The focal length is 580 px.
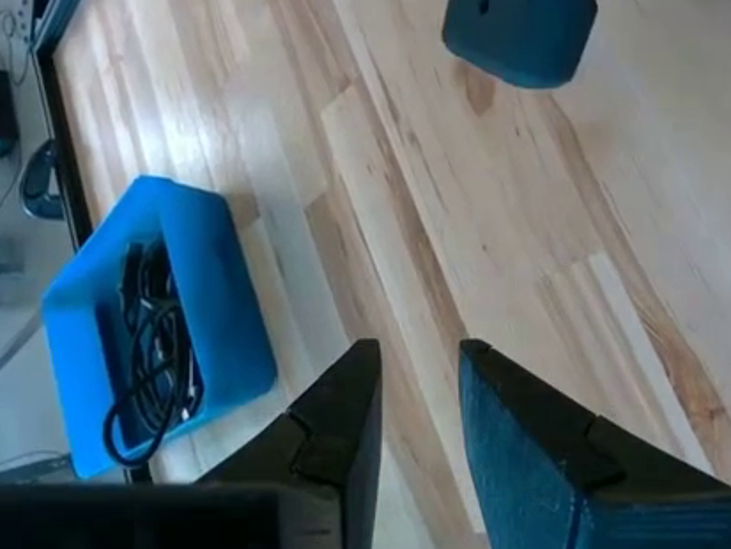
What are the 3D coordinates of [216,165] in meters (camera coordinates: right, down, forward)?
(-0.124, -0.091, 0.478)

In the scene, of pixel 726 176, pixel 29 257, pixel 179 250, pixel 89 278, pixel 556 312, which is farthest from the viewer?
pixel 29 257

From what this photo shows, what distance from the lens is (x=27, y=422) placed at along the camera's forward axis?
128.19 inches

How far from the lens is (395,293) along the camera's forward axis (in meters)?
0.35

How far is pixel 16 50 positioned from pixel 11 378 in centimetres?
191.8

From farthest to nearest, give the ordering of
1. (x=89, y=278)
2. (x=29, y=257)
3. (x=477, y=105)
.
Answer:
(x=29, y=257) > (x=89, y=278) > (x=477, y=105)

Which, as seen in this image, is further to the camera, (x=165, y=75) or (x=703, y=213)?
(x=165, y=75)

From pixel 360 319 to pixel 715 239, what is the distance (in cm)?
20.7

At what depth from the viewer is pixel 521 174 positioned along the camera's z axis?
0.963 ft

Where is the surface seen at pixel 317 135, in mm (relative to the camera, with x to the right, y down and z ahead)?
(-33, -95, 394)

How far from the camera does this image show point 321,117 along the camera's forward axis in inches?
15.39

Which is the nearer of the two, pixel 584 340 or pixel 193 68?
pixel 584 340

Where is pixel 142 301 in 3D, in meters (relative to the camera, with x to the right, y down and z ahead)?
(-0.191, 0.023, 0.490)

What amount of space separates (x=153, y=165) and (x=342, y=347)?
29.4 centimetres

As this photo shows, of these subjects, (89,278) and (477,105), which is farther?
(89,278)

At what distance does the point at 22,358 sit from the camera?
3304 millimetres

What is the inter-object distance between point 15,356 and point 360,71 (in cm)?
370.1

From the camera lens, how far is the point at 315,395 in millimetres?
79

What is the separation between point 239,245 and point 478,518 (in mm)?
268

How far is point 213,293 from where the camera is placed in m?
0.41

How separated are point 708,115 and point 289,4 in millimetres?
291

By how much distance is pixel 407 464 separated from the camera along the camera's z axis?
35.0 centimetres

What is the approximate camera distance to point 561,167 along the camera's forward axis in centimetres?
27.9
